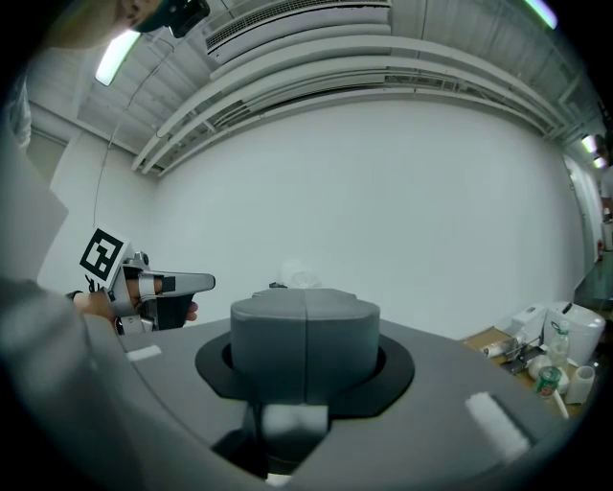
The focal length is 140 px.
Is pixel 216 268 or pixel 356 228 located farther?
pixel 216 268

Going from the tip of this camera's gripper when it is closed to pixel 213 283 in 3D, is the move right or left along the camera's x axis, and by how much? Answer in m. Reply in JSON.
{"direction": "left", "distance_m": 0.138}

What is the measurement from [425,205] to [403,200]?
135 mm

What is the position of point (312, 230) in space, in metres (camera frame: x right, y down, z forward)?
(0.032, -0.063, 0.824)

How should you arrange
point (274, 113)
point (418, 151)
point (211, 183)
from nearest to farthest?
1. point (418, 151)
2. point (274, 113)
3. point (211, 183)

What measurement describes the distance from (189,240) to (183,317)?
52.54 inches

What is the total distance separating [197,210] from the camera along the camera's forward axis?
3.732ft

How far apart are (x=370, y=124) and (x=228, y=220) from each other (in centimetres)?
125.0

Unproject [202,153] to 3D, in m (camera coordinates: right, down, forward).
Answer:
(-1.166, -0.977, 1.259)

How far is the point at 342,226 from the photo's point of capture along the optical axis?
782 mm

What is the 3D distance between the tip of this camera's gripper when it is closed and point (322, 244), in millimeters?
702

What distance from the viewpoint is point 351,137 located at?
0.829 m

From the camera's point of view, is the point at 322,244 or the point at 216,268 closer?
the point at 322,244

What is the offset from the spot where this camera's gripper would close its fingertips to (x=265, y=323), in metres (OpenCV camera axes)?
(-0.010, -0.018, -0.051)

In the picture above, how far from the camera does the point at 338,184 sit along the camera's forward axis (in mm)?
815

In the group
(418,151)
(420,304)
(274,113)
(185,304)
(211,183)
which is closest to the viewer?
(185,304)

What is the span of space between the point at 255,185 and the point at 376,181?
81.2 centimetres

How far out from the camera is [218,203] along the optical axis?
41.79 inches

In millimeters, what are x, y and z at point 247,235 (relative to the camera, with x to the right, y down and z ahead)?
(-406, -42, 943)

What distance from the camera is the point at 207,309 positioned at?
3.247 feet

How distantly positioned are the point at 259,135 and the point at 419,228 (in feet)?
4.508

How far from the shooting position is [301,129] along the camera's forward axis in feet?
3.089

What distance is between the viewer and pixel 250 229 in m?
0.941

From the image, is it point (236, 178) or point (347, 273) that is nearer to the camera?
point (347, 273)

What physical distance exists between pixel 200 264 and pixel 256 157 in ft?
3.237

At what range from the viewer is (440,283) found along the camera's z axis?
60.3 centimetres

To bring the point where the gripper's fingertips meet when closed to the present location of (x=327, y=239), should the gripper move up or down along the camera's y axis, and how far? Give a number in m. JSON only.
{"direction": "up", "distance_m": 0.066}
